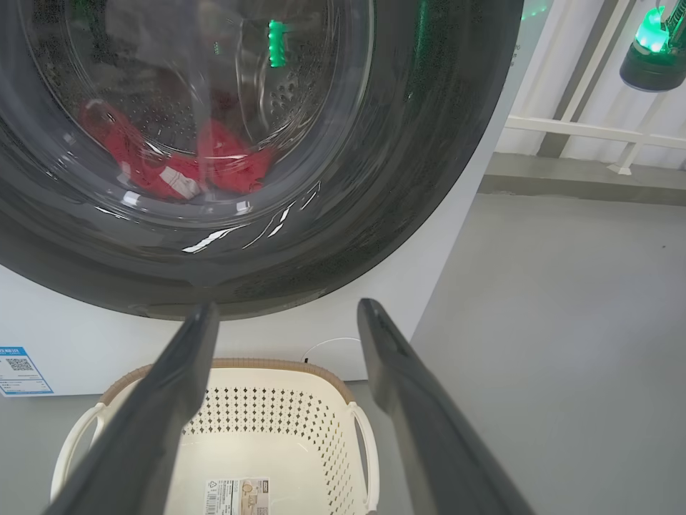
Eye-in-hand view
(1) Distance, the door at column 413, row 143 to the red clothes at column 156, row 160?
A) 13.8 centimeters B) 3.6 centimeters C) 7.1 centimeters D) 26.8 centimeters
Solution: D)
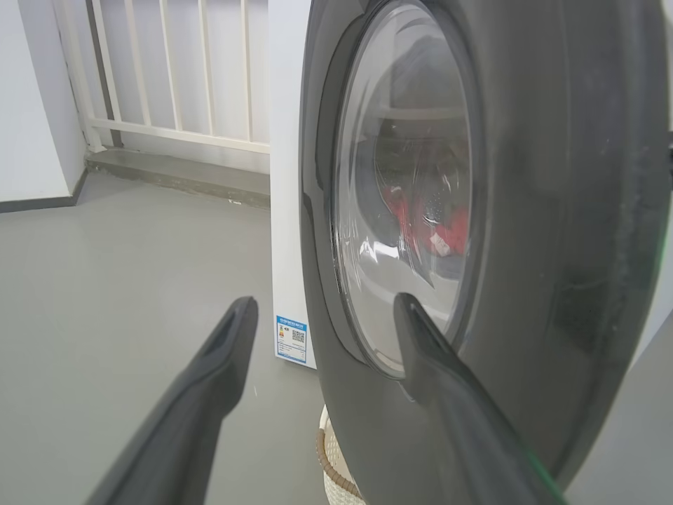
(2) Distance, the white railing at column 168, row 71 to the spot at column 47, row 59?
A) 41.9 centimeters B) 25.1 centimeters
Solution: A)
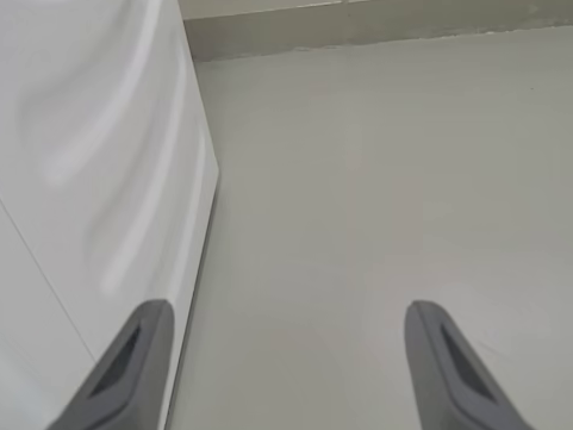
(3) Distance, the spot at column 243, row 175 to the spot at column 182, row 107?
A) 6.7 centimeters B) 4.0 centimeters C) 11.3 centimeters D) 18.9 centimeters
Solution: D)
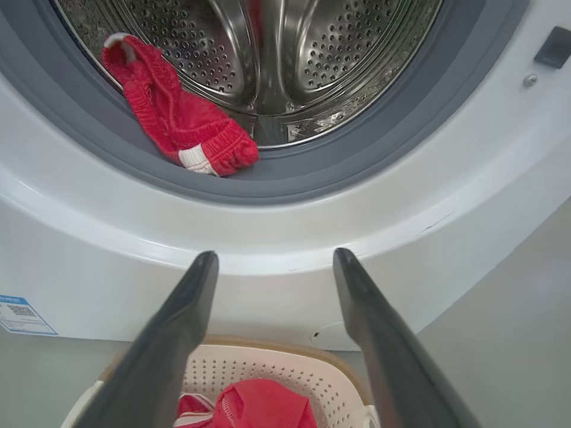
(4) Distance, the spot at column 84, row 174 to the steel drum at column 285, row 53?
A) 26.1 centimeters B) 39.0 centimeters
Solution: B)
